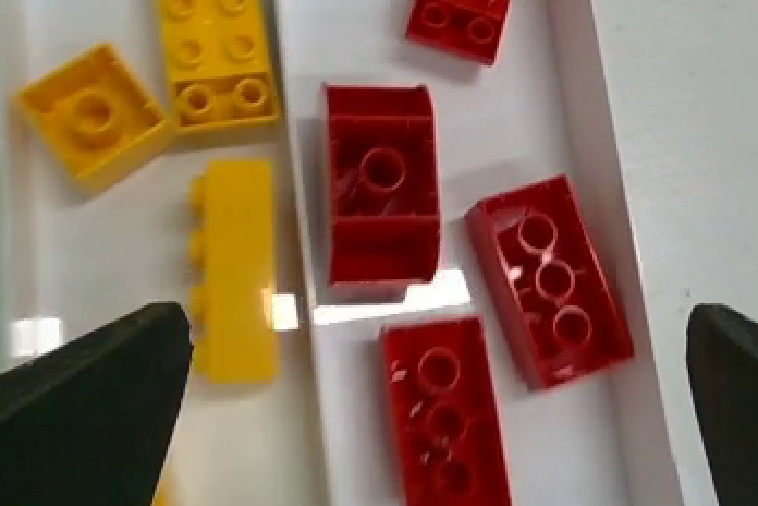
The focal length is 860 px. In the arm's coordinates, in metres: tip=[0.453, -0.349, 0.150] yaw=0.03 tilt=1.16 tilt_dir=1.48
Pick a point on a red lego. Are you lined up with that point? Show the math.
Red lego: at (441, 391)
Spot straight below the gripper: (360, 382)
Error right in the picture ≈ 0.022 m
Error up in the picture ≈ -0.005 m
Picture right, in the arm's axes = (cos(yaw), sin(yaw)) = (cos(0.03), sin(0.03)) = (1.000, 0.030)
Picture up, in the arm's axes = (-sin(yaw), cos(yaw)) = (-0.030, 1.000)
Move = error right × picture right + error up × picture up = 0.022 × (1.000, 0.030) + (-0.005) × (-0.030, 1.000) = (0.022, -0.004) m
Target = tip + move = (0.453, -0.349) + (0.022, -0.004) = (0.475, -0.353) m
Length of the move = √(0.022² + (-0.004)²) = 0.022 m
Lined up (within 0.02 m)? 0.022 ≥ 0.02, so no
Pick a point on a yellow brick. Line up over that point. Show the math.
Yellow brick: at (231, 197)
Spot straight below the gripper: (360, 382)
Error right in the picture ≈ -0.042 m
Error up in the picture ≈ 0.048 m
Picture right, in the arm's axes = (cos(yaw), sin(yaw)) = (cos(0.03), sin(0.03)) = (1.000, 0.030)
Picture up, in the arm's axes = (-sin(yaw), cos(yaw)) = (-0.030, 1.000)
Move = error right × picture right + error up × picture up = -0.042 × (1.000, 0.030) + 0.048 × (-0.030, 1.000) = (-0.043, 0.047) m
Target = tip + move = (0.453, -0.349) + (-0.043, 0.047) = (0.410, -0.302) m
Length of the move = √((-0.043)² + 0.047²) = 0.064 m
Lined up to begin with (within 0.02 m)? 0.064 ≥ 0.02, so no
